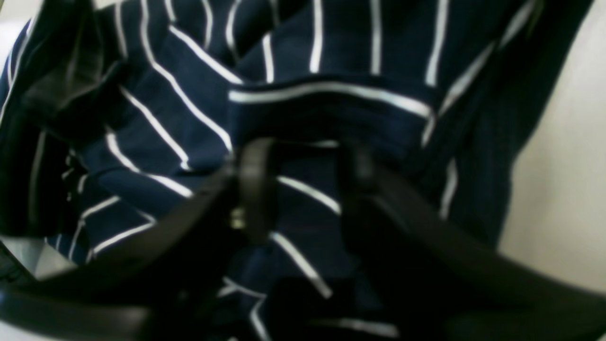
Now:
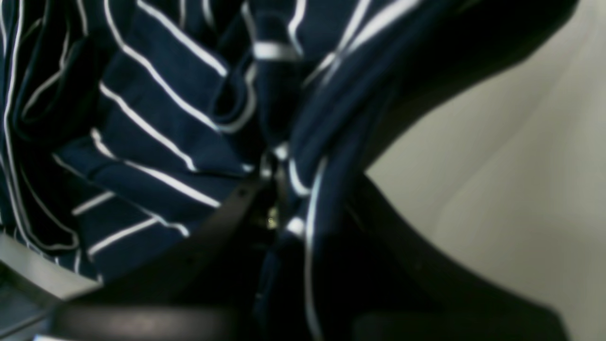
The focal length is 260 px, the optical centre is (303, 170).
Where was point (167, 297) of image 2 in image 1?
on the gripper
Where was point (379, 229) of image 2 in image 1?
on the gripper
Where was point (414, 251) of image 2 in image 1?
on the gripper
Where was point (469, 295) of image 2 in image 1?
on the gripper
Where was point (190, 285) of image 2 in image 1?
on the gripper
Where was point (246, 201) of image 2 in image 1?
on the gripper
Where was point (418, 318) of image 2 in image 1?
on the gripper
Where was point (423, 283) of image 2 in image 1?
on the gripper
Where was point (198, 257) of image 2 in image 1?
on the gripper
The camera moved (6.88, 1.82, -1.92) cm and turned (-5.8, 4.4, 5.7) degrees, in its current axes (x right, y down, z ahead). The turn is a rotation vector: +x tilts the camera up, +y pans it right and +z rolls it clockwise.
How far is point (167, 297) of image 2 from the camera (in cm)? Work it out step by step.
In image 1: it moves with the camera, so can't triangulate
Depth: about 4.7 cm
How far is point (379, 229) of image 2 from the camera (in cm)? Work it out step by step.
In image 1: it moves with the camera, so can't triangulate
Depth: about 6.8 cm
